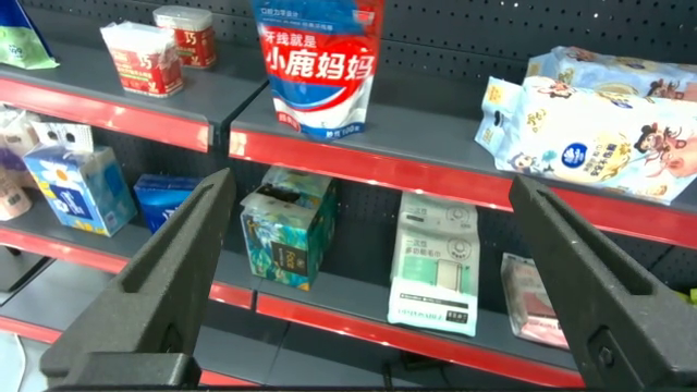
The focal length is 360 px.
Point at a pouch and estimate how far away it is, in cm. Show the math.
Position in the image: (316, 65)
Endpoints: (266, 69), (375, 69)
Apparent span = 375 - 266 = 109 px
True span ~ 13.6 cm
Depth = focal length * true span / apparent span = 360 * 13.6 / 109 = 44.9 cm
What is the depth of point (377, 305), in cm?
73.8
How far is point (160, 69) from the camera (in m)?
0.493
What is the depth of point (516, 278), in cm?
77.4
